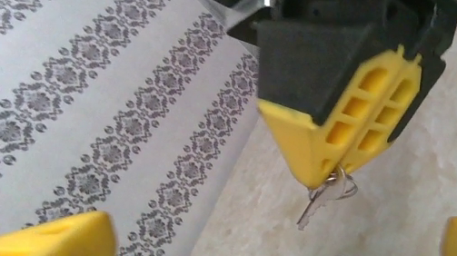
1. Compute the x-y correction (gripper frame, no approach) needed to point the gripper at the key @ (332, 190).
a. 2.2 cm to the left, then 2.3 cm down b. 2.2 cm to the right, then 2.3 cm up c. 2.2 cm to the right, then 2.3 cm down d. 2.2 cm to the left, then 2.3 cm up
c.
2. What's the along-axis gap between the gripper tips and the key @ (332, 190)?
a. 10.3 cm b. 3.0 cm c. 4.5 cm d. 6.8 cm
c.
